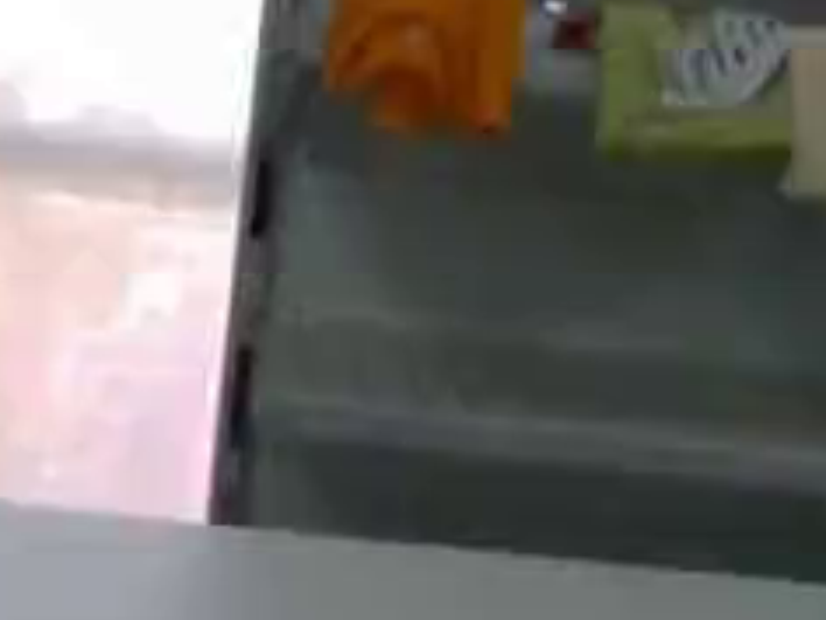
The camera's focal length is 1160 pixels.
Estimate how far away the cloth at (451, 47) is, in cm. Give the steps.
True size ≈ 18.5 cm
Endpoints: (326, 42), (522, 51)
Size in the image = √((522 - 326)² + (51 - 42)²) = 196 px
Distance = focal length · true size / size in the image = 1160 · 18.5 / 196 = 109.5 cm
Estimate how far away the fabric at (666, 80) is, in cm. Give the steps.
True size ≈ 18.1 cm
Endpoints: (600, 80), (785, 80)
Size in the image = 785 - 600 = 185 px
Distance = focal length · true size / size in the image = 1160 · 18.1 / 185 = 113.5 cm
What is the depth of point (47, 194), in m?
1.71
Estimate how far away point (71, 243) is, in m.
1.72
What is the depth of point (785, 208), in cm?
151.6
